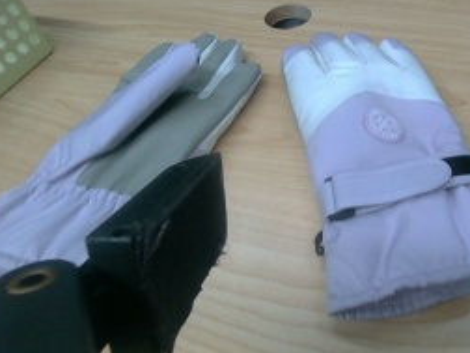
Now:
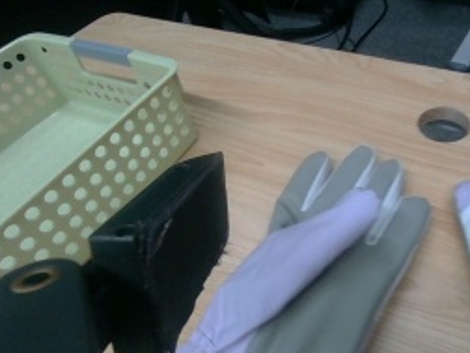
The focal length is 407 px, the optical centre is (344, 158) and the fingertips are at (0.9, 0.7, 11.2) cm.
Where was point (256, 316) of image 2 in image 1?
[86, 152]
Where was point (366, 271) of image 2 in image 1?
[195, 116]
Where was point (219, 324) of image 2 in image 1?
[54, 165]
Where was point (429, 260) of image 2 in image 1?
[262, 111]
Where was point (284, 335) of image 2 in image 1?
[115, 165]
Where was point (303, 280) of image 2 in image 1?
[128, 119]
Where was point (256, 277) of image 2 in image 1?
[87, 125]
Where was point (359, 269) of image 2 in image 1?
[188, 115]
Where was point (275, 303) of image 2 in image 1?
[102, 140]
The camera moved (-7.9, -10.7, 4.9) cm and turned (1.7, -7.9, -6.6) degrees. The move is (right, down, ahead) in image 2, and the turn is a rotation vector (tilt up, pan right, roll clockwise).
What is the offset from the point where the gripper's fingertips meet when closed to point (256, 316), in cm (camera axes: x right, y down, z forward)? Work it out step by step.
In image 1: (86, 152)
Lens distortion: small
Without the rotation = (86, 152) rotated by (-1.7, 7.9, 6.6) degrees = (160, 140)
Shift in y = 140 - 316 = -176 px
Pixels from centre = 140 - 158 = -18 px
Depth = (focal length × move down - pixels from centre × move ahead) / shift = (407 × (-10.7) - (-18) × 4.9) / (-176) = (-4354.9 - (-88.2)) / (-176) = -4266.7 / (-176) = 24.2 cm
Right of the camera = (x - centre x) × depth / focal length = (256 - 344) × 24.2 / 407 = -5.2 cm
Down from the camera = (y - centre y) × depth / focal length = (316 - 158) × 24.2 / 407 = 9.4 cm
Offset = (right, down, depth) - fingertips = (-5.2, 9.4, 24.2) - (0.9, 0.7, 11.2) = (-6.1, 8.7, 13.0) cm
Between the fingers? no
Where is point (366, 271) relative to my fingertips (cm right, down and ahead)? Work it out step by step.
In image 1: (195, 116)
Lens distortion: small
Without the rotation = (195, 116) rotated by (-1.7, 7.9, 6.6) degrees = (261, 117)
Shift in y = 117 - 271 = -154 px
Pixels from centre = 117 - 158 = -41 px
Depth = (focal length × move down - pixels from centre × move ahead) / shift = (407 × (-10.7) - (-41) × 4.9) / (-154) = (-4354.9 - (-200.9)) / (-154) = -4154 / (-154) = 27.0 cm
Right of the camera = (x - centre x) × depth / focal length = (366 - 344) × 27.0 / 407 = 1.5 cm
Down from the camera = (y - centre y) × depth / focal length = (271 - 158) × 27.0 / 407 = 7.5 cm
Offset = (right, down, depth) - fingertips = (1.5, 7.5, 27.0) - (0.9, 0.7, 11.2) = (0.6, 6.8, 15.8) cm
Between the fingers? no
